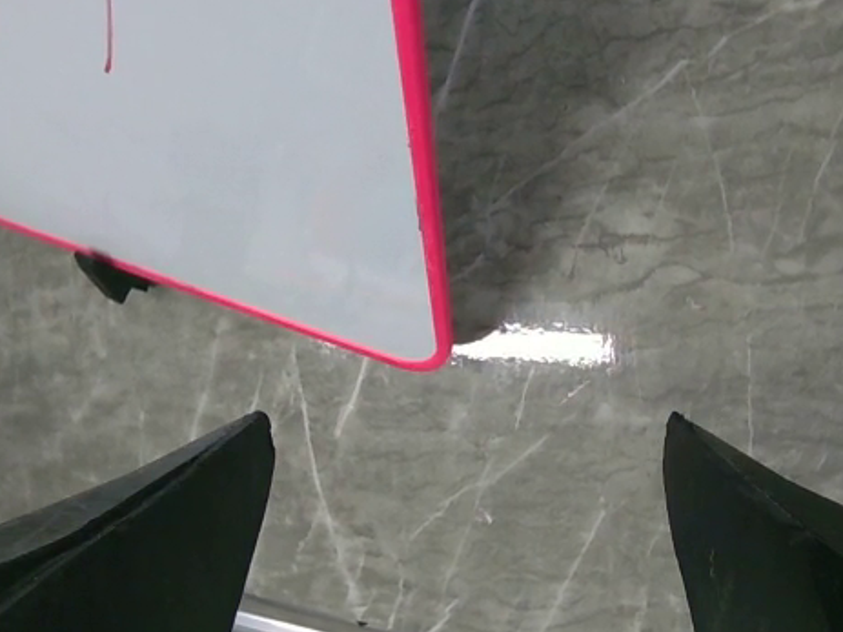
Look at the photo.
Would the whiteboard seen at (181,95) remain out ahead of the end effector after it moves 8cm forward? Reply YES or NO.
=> YES.
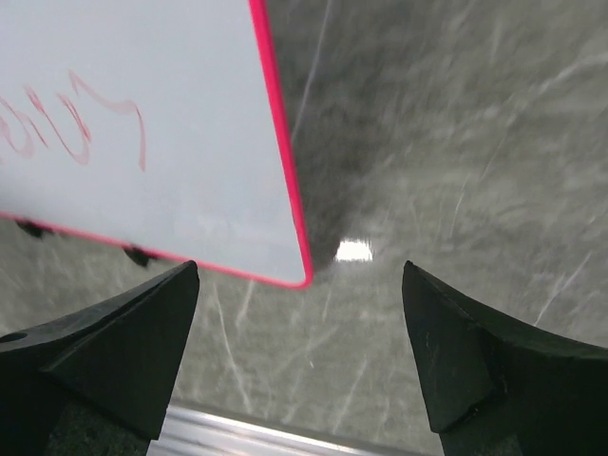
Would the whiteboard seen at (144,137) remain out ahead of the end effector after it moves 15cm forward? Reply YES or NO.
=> NO.
